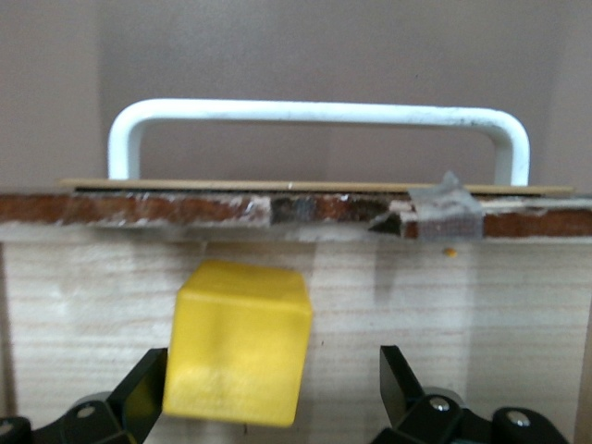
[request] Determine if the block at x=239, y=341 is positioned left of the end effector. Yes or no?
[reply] yes
